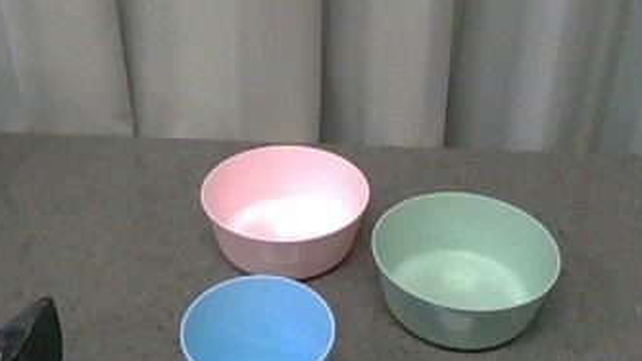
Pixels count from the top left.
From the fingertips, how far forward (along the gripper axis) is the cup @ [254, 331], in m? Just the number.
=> 0.242
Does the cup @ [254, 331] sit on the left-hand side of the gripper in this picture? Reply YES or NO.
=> YES
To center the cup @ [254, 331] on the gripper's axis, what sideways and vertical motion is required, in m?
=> left by 0.032; down by 0.232
